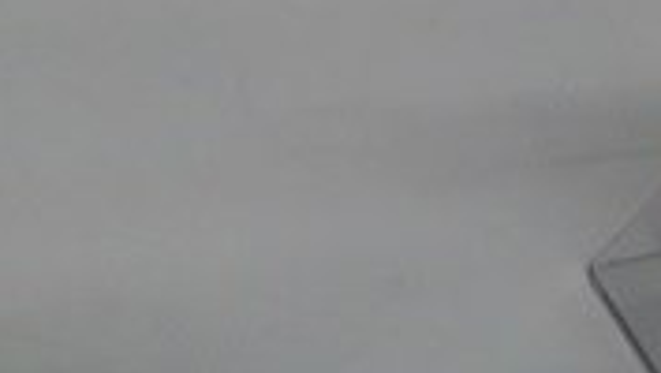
depth to the surface at (106, 281): 24.1cm
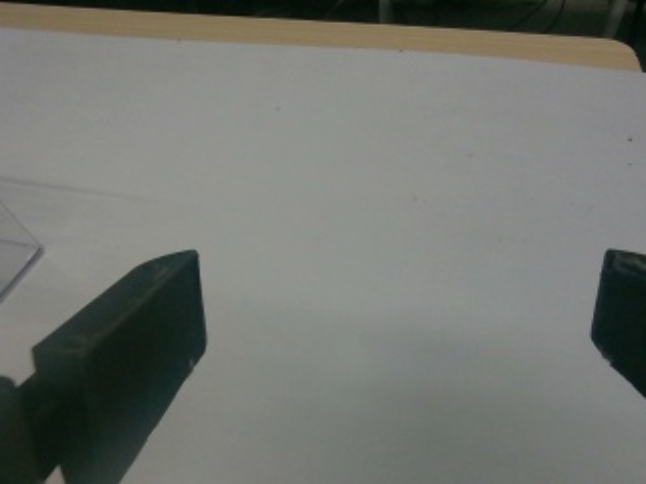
depth to the surface at (453, 424): 16.6cm
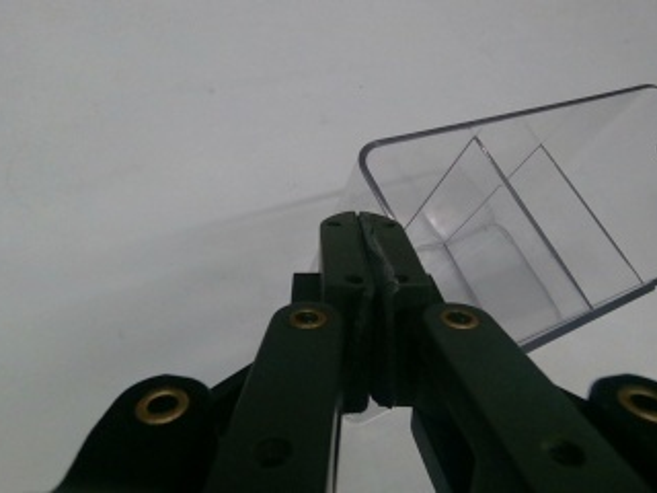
depth to the surface at (446, 116): 27.6cm
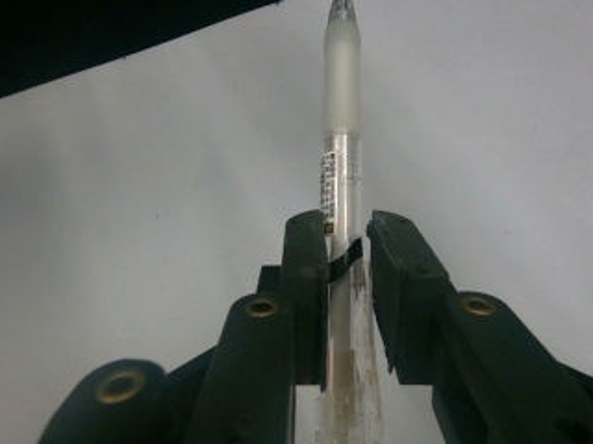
depth to the surface at (149, 300): 20.4cm
